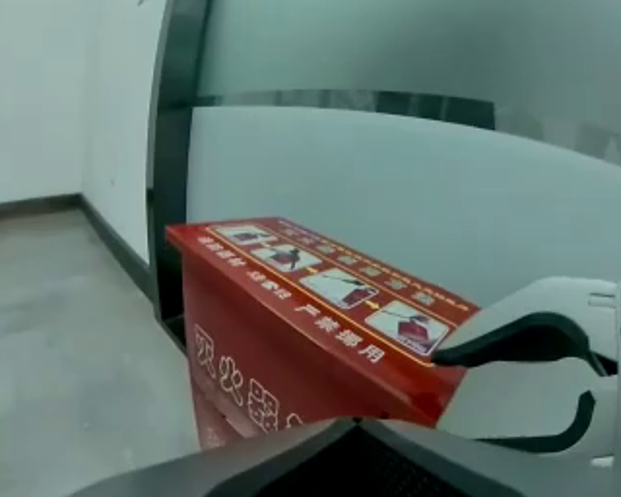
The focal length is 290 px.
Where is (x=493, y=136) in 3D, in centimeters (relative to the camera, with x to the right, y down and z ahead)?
(23.2, -15.0, 32.3)

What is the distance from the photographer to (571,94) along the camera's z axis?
0.817 ft

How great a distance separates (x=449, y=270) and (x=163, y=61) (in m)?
0.958

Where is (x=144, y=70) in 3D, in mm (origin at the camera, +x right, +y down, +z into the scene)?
(-647, -684, 989)

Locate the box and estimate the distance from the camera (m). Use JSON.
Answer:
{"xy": [313, 315], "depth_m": 0.231}

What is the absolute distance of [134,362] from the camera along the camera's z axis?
2.966 feet

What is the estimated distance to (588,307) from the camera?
0.328 feet

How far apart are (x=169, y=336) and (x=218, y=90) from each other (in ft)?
2.851

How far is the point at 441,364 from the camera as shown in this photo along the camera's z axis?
0.507ft

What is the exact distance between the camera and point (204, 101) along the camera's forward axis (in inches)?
30.83

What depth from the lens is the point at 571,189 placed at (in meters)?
0.267

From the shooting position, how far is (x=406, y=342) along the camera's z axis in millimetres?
209

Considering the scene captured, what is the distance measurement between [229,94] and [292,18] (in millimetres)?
248

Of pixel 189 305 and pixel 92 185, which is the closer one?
pixel 189 305

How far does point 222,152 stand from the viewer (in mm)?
753

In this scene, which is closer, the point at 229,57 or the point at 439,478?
the point at 439,478

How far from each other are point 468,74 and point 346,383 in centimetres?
40.7

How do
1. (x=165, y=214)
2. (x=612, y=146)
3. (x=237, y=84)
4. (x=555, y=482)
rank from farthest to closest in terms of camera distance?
1. (x=165, y=214)
2. (x=237, y=84)
3. (x=612, y=146)
4. (x=555, y=482)
